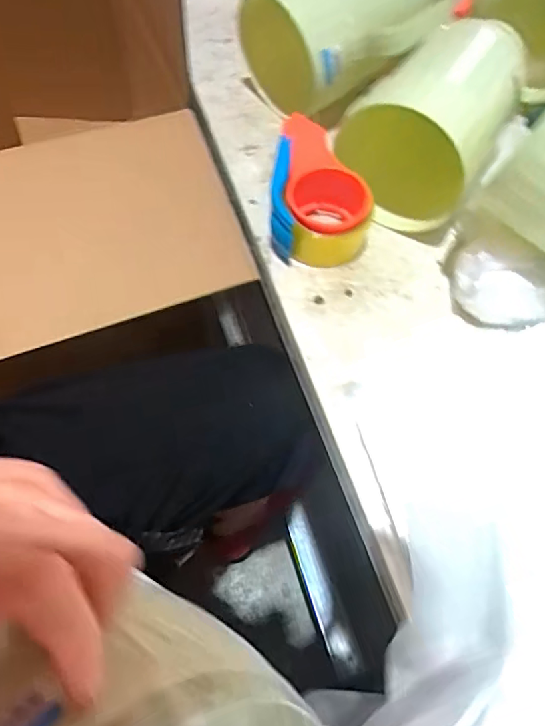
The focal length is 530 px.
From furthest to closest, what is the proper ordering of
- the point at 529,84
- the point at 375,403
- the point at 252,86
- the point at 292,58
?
the point at 252,86 > the point at 529,84 > the point at 292,58 > the point at 375,403

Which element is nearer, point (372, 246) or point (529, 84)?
point (372, 246)

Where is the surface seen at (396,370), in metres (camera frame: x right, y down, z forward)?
(0.114, 0.007, 0.489)

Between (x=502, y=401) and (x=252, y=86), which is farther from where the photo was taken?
(x=252, y=86)

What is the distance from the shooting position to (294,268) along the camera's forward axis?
0.535 m

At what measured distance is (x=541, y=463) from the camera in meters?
0.443

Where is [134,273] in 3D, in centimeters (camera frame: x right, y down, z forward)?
(-15.5, -10.1, 59.4)

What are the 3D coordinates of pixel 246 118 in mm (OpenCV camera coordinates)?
(-32, -298, 646)

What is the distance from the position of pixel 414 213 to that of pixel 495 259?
0.383 feet

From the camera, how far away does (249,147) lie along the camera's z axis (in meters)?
0.618

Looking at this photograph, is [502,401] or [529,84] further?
[529,84]

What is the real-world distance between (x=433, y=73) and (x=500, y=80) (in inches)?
3.60

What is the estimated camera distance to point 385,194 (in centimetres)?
55.3

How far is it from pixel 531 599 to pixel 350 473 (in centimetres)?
15.8

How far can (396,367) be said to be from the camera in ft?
1.609

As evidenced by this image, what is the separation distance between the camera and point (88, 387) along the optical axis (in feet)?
1.485

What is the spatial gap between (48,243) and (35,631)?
0.492 metres

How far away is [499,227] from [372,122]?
0.150m

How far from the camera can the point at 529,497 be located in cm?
43.0

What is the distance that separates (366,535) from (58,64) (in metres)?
1.100

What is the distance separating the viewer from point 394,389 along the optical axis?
0.478m

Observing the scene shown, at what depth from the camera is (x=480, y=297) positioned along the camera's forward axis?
487mm

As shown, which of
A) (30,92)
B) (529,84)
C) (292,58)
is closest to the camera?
(292,58)
